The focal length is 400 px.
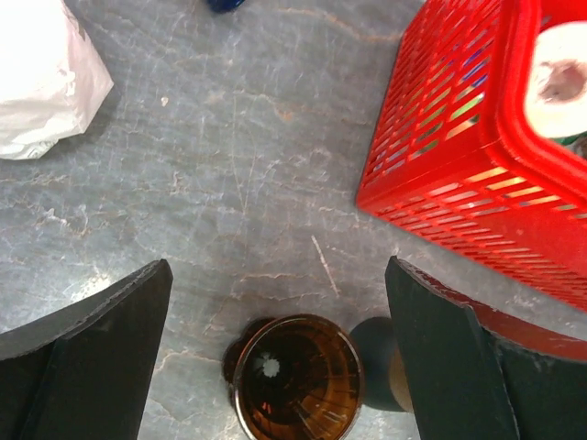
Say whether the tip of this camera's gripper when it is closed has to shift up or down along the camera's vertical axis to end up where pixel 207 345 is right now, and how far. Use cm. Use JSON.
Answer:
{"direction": "down", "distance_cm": 9.5}

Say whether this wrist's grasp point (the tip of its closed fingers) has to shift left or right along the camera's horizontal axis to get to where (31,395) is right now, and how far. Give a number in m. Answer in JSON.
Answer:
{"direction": "left", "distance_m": 0.039}

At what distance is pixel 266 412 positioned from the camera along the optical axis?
1.090 ft

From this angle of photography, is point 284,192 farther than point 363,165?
No

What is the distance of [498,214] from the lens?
313 millimetres

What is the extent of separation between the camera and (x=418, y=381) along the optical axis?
0.118m

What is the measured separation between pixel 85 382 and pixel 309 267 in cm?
32.8

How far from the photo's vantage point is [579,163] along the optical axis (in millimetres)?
209

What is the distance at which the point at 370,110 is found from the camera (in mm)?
470

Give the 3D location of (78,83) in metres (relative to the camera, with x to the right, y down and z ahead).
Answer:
(-0.162, -0.103, 0.293)

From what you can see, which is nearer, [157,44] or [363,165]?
[157,44]

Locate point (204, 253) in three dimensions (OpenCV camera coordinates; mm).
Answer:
(-85, 32, 373)

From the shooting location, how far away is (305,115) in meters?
0.439

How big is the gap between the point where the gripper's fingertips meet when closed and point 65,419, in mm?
85

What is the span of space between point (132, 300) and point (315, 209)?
32.0 centimetres

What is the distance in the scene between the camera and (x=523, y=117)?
0.205 metres

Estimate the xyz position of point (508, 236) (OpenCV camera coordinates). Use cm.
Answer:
(18.7, 1.4, 34.8)

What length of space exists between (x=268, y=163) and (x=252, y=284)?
126mm

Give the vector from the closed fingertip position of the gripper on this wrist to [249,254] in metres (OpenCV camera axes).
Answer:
(-0.037, 0.015, 0.239)

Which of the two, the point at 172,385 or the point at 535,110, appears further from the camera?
the point at 535,110

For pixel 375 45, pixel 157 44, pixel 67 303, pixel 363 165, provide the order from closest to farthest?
pixel 67 303
pixel 157 44
pixel 363 165
pixel 375 45

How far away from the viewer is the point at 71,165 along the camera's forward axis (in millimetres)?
348

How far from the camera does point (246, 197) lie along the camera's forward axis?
398 mm

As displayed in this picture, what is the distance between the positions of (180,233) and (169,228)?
11 mm

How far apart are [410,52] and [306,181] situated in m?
0.185

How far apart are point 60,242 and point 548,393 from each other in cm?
36.2

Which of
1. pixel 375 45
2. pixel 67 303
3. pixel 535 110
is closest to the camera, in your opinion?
pixel 67 303
